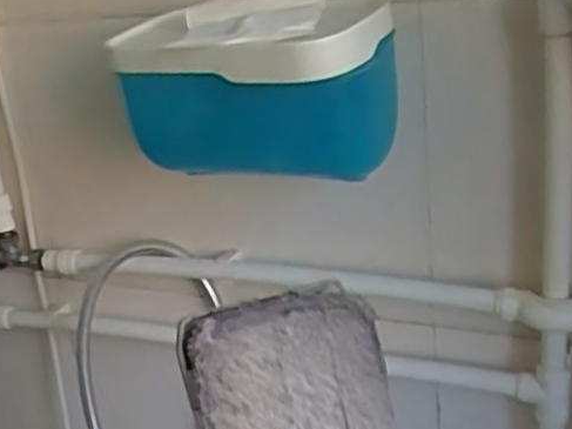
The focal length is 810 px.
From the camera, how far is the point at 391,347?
792mm

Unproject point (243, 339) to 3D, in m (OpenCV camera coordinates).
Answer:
(-0.017, 0.049, 0.320)

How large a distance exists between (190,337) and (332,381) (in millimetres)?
82

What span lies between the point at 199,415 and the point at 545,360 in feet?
1.553

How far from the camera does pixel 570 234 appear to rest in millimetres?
660

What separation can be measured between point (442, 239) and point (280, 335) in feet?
1.467

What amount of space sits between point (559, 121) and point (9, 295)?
692 millimetres

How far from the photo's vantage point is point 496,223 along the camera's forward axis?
721mm

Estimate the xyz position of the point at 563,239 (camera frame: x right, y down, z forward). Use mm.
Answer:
(224, 20, 667)

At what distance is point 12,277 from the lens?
39.86 inches

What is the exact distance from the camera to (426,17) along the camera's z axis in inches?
26.49

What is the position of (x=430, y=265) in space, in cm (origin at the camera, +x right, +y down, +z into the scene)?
(13.4, 4.7, 76.6)

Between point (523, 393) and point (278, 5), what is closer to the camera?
point (278, 5)

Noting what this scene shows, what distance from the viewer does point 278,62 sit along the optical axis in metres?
0.570

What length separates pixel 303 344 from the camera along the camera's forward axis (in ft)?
1.142

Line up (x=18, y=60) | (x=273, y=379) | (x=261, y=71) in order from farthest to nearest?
(x=18, y=60), (x=261, y=71), (x=273, y=379)

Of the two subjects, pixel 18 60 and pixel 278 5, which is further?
pixel 18 60

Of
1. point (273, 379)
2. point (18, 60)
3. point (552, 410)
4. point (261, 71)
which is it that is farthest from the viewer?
point (18, 60)

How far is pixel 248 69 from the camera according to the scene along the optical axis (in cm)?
58.7

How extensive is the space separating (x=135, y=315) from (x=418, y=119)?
0.396 m

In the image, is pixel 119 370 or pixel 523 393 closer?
pixel 523 393

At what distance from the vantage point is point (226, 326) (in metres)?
0.316

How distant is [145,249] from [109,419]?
0.242 meters
